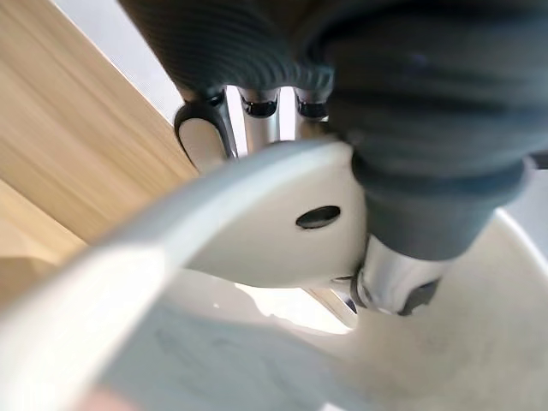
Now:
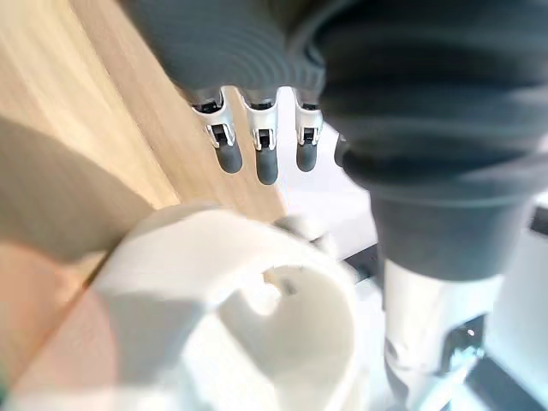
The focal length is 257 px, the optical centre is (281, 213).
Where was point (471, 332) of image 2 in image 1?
moved
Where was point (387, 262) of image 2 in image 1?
on the gripper
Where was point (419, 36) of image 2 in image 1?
on the gripper
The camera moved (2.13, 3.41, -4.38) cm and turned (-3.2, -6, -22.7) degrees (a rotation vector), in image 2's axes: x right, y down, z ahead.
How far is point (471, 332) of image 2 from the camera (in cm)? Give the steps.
Match in image 1: it moved, so can't triangulate
Depth: about 6.3 cm
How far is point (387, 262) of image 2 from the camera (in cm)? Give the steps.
Match in image 1: it moves with the camera, so can't triangulate
Depth: about 6.7 cm
